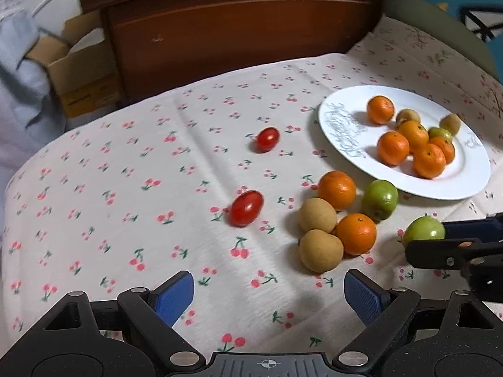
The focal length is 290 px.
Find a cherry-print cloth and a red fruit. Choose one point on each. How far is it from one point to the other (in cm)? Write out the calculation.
Cherry-print cloth: pixel (124, 202), depth ≈ 23.0 cm
Red fruit: pixel (268, 138), depth ≈ 26.6 cm
Difference across the image ≈ 13.9 cm
Depth difference = 26.6 − 23.0 = 3.6 cm
Total distance = √(difference across the image² + depth difference²) = √(13.9² + 3.6²) = 14.4 cm
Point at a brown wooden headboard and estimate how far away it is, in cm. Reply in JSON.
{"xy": [186, 25], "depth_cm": 33.3}
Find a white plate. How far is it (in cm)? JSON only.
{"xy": [347, 127], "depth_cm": 29.1}
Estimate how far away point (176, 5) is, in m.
0.304
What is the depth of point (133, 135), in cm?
28.8
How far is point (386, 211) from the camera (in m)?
0.207
